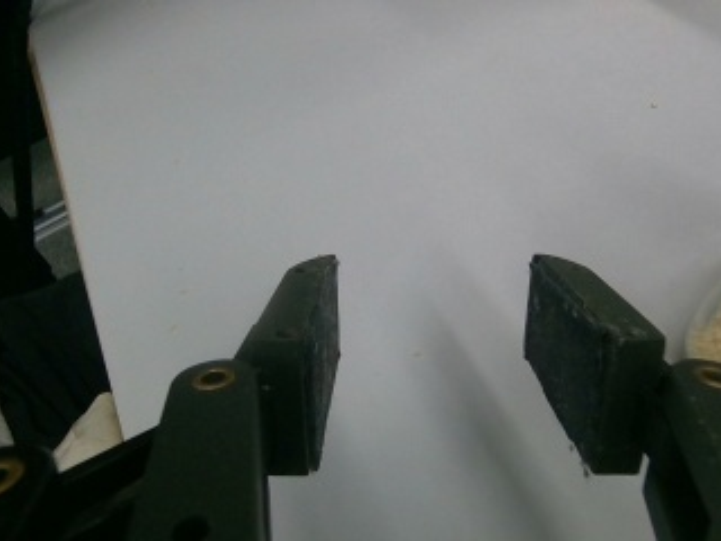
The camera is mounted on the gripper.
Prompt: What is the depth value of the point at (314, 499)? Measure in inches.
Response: about 5.5 inches

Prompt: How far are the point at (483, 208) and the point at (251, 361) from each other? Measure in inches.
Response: about 4.8 inches

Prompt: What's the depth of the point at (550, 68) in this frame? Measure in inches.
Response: about 7.8 inches

